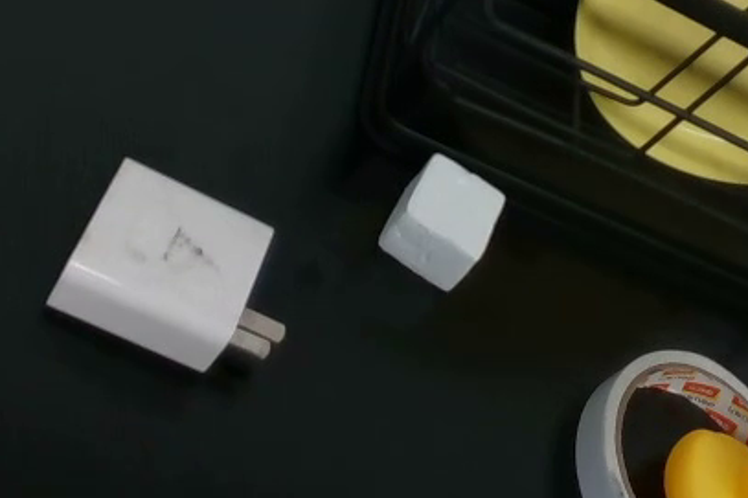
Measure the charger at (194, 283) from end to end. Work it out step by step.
True size ~ 7.2 cm
Edges: (85, 230), (284, 327)
Apparent size = sqrt((284 - 85)**2 + (327 - 230)**2) = 221 px
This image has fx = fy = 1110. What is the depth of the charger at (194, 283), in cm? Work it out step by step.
Depth = focal length * true size / apparent size = 1110 * 7.2 / 221 = 36.2 cm
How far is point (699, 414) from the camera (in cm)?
45.4
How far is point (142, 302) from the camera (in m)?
0.341
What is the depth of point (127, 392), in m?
0.350
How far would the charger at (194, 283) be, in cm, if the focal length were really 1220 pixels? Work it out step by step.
Depth = focal length * true size / apparent size = 1220 * 7.2 / 221 = 39.7 cm
